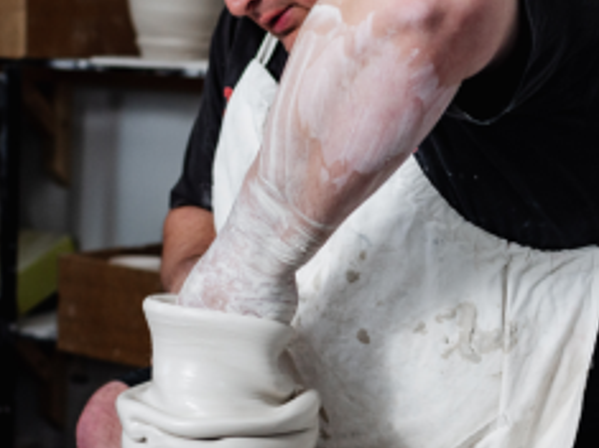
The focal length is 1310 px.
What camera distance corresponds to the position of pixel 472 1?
0.98 m

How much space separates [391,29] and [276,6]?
533 millimetres

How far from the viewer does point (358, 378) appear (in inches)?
55.0

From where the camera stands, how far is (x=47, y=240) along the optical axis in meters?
3.39

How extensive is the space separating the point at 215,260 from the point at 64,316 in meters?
1.88

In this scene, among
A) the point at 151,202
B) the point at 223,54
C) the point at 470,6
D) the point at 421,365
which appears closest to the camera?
the point at 470,6

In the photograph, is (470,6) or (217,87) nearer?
(470,6)

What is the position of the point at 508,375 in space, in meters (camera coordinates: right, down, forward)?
(0.22, 0.16, 1.34)

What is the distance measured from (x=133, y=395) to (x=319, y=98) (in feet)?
1.13

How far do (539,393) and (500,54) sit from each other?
43 cm

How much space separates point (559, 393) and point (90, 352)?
1.68 meters

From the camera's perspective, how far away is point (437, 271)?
1.37 m

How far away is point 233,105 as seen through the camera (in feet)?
5.29

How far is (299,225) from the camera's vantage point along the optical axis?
3.41ft

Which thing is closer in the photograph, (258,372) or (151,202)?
(258,372)

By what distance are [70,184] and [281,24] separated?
83.9 inches

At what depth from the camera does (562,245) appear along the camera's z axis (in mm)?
1373

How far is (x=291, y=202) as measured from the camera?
103 cm

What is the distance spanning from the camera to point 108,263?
2.79 m

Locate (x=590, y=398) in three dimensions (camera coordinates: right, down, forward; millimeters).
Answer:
(317, 192, 1404)

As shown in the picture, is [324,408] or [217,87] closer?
[324,408]

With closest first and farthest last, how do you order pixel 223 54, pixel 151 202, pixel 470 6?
1. pixel 470 6
2. pixel 223 54
3. pixel 151 202

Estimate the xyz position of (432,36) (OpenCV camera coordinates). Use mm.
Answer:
(98, -139, 964)
